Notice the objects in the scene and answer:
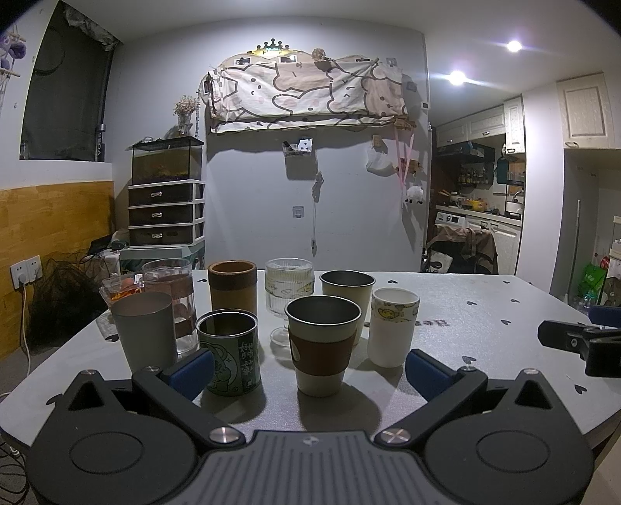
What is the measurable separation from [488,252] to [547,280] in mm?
688

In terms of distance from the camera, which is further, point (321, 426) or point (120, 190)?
point (120, 190)

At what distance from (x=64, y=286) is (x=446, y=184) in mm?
3913

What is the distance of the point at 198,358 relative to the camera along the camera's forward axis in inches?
4.75

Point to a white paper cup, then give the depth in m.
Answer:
[393, 326], 0.358 m

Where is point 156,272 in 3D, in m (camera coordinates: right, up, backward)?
(-0.224, 0.015, -0.382)

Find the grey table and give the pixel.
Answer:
(485, 311)

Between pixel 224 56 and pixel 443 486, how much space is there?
1680 millimetres

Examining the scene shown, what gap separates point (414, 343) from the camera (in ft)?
1.495

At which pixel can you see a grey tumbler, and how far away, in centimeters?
[144,336], 27.3 centimeters

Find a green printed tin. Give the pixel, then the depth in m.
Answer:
(229, 352), 0.303 m

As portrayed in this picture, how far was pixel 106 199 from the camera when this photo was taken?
1.221 metres

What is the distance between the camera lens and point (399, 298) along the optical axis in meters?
0.393

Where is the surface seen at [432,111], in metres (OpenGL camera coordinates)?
(1.348, 1.872, -2.574)

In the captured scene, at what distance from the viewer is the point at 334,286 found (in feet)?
1.331

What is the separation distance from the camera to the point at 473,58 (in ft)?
4.080

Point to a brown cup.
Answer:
[233,288]

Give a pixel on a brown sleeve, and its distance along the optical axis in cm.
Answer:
[322,347], 29.7 cm

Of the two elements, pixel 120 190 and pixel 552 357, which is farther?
pixel 120 190

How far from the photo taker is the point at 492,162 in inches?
102.74

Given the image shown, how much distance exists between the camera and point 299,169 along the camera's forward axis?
1327mm

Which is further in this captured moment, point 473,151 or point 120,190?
point 473,151

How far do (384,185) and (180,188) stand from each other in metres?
0.962
